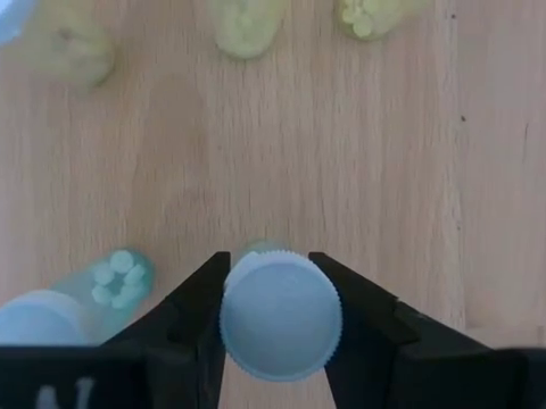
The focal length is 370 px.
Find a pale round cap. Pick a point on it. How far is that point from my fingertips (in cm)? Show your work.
Where the fingertips would meet: at (273, 266), depth ≈ 10.9 cm
Pale round cap: at (281, 305), depth ≈ 7.7 cm
Forward = object depth − fingertip depth = 7.7 − 10.9 = -3.2 cm
Right of the fingertips ≈ -0.1 cm
Down from the fingertips ≈ 0.3 cm
Straight-line distance = √(forward² + right² + down²) = √((-3.2)² + (-0.1)² + 0.3²) = 3.2 cm
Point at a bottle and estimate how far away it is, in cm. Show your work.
Position in the image: (246, 18)
Edge pixels: (215, 29), (278, 29)
Size in pixels = 278 − 215 = 63 px
Physical size ≈ 2.2 cm
Depth = focal length × physical size ÷ size in pixels = 370 × 2.2 ÷ 63 = 12.9 cm
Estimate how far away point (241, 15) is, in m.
0.131
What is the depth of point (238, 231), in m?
0.138
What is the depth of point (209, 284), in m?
0.080
